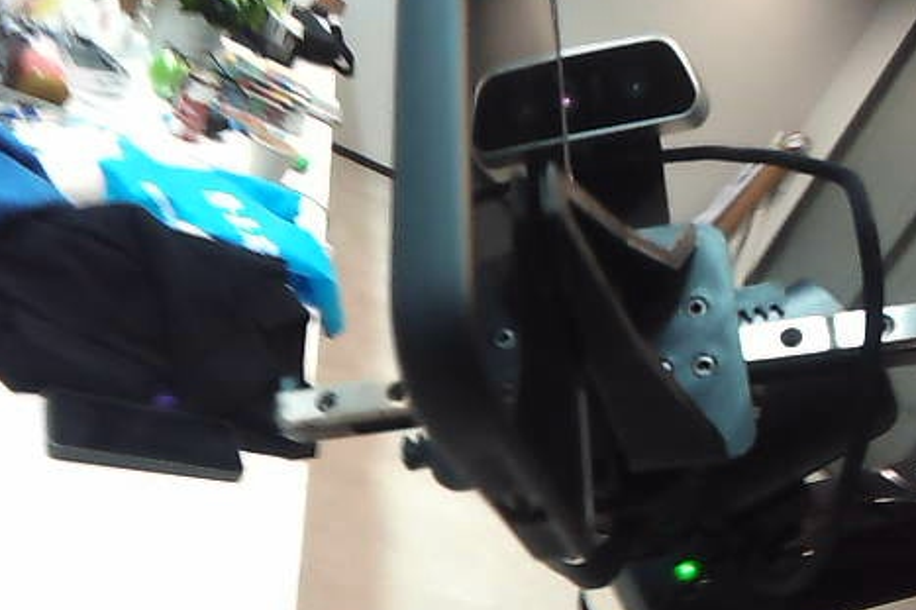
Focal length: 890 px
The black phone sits seven hundred fifteen millimetres from the camera.
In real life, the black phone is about one hundred fifty millimetres long.
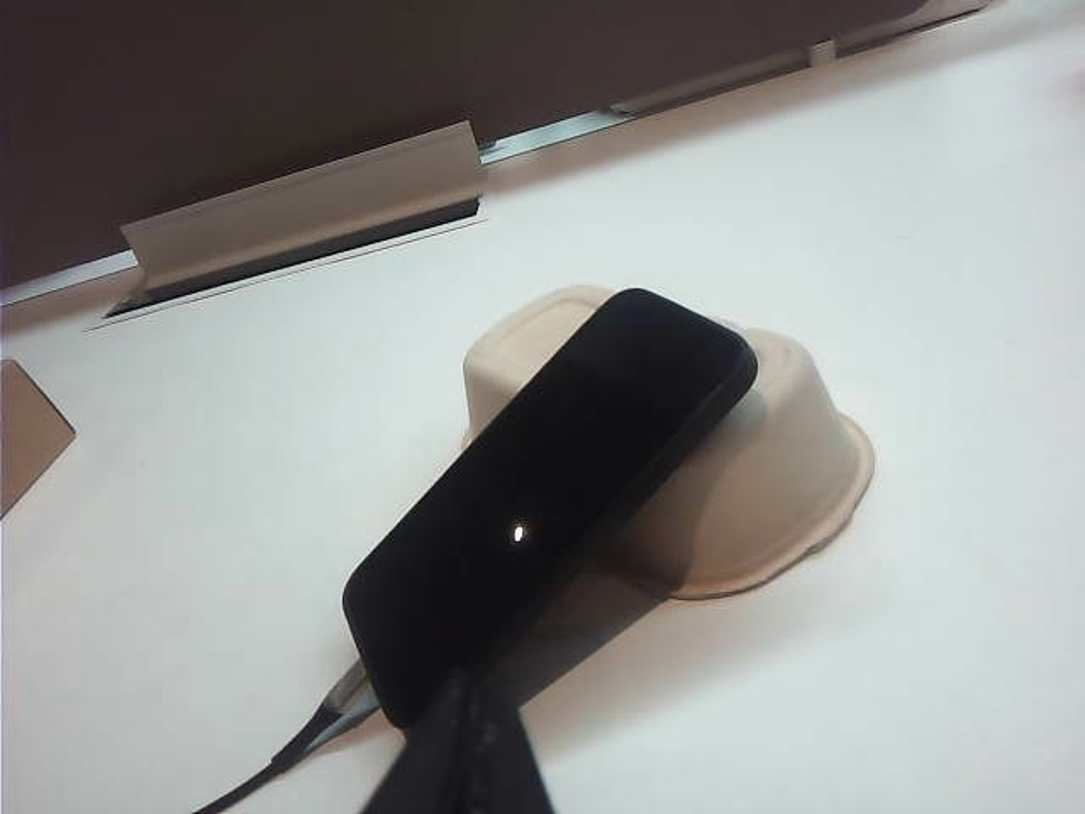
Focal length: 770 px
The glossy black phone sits two hundred fifty-nine millimetres from the camera.
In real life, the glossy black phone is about one hundred sixty-two millimetres long.
